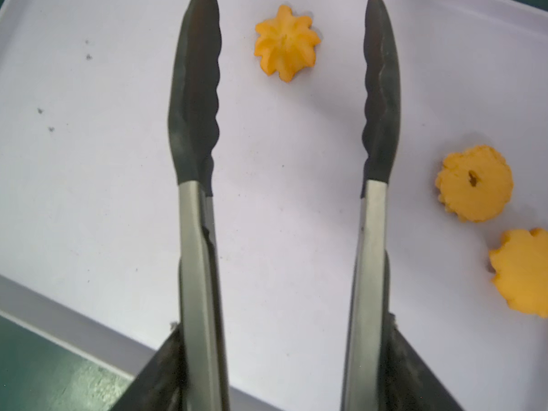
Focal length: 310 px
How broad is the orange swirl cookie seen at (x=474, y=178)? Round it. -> 4 centimetres
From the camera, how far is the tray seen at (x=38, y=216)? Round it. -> 20 centimetres
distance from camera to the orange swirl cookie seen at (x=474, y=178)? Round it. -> 18 centimetres
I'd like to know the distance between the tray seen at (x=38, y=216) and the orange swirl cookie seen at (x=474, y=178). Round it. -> 27 centimetres
